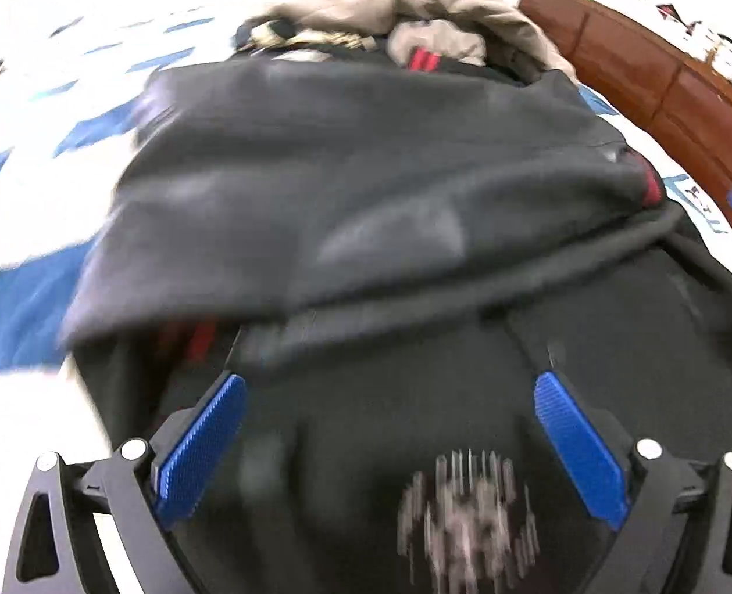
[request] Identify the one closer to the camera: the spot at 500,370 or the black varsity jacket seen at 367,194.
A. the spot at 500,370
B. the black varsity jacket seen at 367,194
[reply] A. the spot at 500,370
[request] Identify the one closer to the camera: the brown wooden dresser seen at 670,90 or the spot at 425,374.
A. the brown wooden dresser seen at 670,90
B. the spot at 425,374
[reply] B. the spot at 425,374
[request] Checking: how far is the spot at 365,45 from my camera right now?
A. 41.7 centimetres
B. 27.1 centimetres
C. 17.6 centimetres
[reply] A. 41.7 centimetres
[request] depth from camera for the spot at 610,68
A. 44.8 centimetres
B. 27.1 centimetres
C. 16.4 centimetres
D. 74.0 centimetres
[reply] D. 74.0 centimetres
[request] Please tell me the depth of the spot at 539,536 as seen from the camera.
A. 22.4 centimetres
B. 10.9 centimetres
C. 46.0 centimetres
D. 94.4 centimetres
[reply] B. 10.9 centimetres
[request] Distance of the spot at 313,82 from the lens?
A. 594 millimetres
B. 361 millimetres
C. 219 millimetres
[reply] C. 219 millimetres
